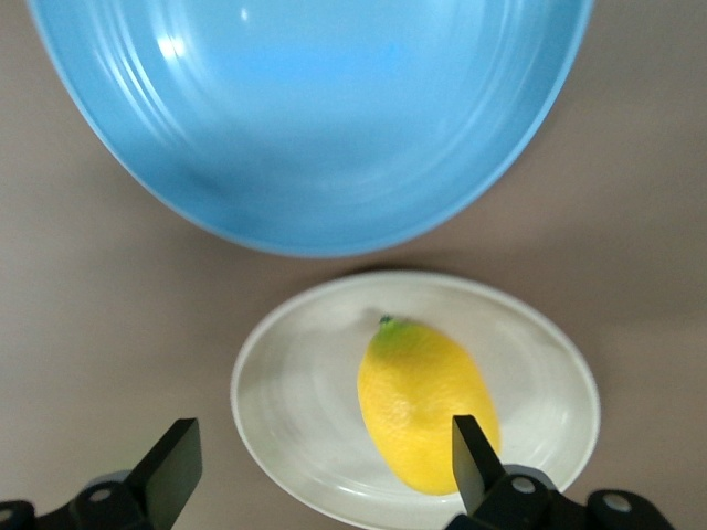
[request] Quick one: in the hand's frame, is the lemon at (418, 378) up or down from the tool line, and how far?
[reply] up by 0.001 m
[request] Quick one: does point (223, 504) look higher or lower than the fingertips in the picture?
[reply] lower
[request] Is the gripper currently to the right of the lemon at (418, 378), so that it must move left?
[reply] no
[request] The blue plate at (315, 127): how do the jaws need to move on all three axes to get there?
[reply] left by 0.007 m / up by 0.117 m / forward by 0.035 m
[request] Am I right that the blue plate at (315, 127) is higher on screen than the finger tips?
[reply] yes
